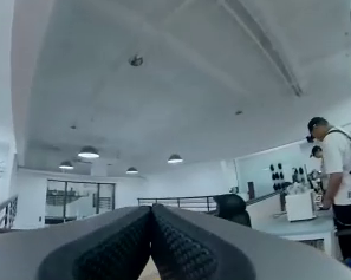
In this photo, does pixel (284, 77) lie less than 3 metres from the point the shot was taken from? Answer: No
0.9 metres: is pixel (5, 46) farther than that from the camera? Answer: Yes
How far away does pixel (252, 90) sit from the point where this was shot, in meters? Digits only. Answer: 4.56
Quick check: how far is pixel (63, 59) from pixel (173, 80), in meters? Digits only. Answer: 2.33
